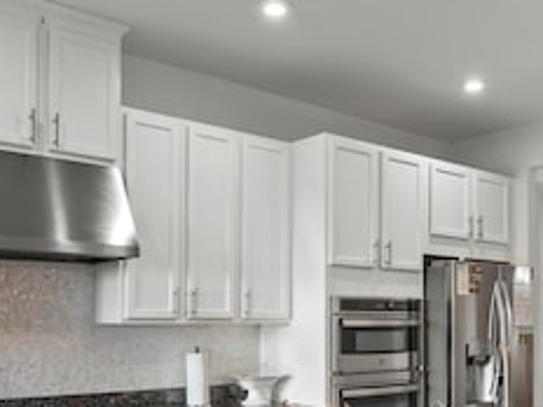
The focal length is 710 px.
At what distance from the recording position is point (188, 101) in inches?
166

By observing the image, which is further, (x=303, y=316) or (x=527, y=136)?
(x=527, y=136)

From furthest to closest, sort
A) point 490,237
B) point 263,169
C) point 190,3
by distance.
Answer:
point 490,237 → point 263,169 → point 190,3

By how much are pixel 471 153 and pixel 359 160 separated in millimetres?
1709

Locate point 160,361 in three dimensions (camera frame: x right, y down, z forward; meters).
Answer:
(-0.59, 0.86, 3.80)

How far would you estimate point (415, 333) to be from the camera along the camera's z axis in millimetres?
4202

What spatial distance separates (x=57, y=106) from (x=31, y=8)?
415 mm

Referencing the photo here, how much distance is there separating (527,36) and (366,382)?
6.48 feet

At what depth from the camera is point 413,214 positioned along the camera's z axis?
170 inches

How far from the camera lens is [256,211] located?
3927 millimetres

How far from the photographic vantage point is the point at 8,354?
3.34m

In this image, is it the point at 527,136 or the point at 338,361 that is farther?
the point at 527,136

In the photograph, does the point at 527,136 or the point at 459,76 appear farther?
the point at 527,136

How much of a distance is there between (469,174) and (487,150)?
2.41 ft

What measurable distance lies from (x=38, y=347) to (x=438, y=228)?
8.05 ft

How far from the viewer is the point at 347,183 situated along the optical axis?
4.01m

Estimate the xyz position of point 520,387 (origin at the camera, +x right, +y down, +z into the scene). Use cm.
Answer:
(166, 122, 450)

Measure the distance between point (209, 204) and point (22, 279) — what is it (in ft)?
3.21

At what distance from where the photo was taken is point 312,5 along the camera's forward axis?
336 cm

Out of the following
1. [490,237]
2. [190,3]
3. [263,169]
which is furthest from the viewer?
[490,237]

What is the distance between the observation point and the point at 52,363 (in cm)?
345

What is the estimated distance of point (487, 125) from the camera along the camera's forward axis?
512 cm

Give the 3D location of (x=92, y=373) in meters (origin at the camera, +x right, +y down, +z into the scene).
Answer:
(-0.89, 0.86, 3.57)
